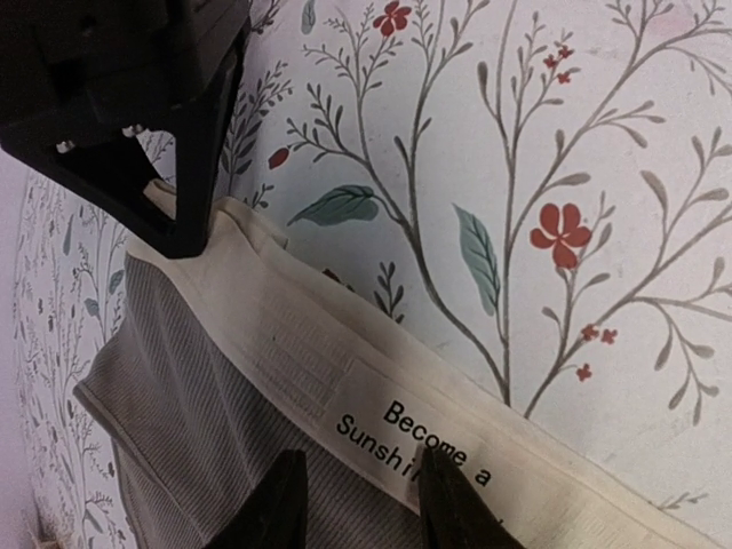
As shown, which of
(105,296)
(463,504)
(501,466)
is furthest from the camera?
(105,296)

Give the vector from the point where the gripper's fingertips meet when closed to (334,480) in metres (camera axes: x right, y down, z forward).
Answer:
(-0.009, 0.014, 0.015)

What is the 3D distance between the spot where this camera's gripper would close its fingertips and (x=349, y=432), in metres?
0.015

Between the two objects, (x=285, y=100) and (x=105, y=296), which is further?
(x=105, y=296)

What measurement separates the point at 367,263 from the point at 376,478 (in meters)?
0.063

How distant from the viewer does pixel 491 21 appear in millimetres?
96

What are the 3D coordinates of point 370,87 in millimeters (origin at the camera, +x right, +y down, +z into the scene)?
(2, -57, 114)

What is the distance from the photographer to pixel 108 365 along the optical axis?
0.167 m

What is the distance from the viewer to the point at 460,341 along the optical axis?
0.097 m

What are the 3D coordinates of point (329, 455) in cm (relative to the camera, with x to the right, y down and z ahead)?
(-1.0, 5.7, 11.0)

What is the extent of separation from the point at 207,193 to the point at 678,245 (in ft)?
0.407

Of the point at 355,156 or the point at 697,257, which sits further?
the point at 355,156

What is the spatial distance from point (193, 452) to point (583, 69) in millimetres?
192

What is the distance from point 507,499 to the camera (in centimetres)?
8.5

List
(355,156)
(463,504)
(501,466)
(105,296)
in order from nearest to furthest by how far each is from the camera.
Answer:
(463,504) < (501,466) < (355,156) < (105,296)

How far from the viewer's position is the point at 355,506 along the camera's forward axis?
10.4 cm

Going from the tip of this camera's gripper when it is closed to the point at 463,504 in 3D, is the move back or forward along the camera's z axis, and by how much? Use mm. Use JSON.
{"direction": "back", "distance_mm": 29}

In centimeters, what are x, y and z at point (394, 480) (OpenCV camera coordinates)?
(0.9, 6.0, 9.9)

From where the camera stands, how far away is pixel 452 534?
61mm

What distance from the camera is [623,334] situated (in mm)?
77

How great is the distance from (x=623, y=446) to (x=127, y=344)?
202 millimetres

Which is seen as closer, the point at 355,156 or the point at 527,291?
the point at 527,291

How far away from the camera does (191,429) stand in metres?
0.141

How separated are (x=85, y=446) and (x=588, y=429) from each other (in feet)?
0.998

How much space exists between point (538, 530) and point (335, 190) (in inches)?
4.49

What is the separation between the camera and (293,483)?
0.078 metres

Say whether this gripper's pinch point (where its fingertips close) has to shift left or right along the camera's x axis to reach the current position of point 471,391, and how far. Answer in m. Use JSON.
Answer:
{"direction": "right", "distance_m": 0.027}
